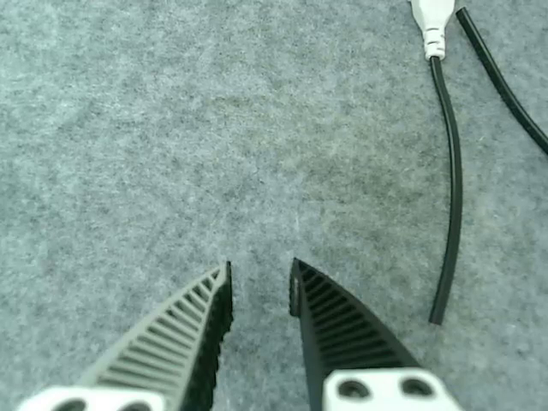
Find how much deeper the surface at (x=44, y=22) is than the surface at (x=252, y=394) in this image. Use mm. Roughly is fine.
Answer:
28 mm
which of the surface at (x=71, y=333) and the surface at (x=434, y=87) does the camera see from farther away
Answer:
The surface at (x=434, y=87)
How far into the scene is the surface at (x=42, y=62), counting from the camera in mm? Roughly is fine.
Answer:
167 mm
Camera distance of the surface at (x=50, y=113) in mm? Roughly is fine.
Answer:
162 mm
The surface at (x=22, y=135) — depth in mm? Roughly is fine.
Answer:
157 mm
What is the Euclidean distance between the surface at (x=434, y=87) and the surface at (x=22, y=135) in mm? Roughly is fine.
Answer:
187 mm
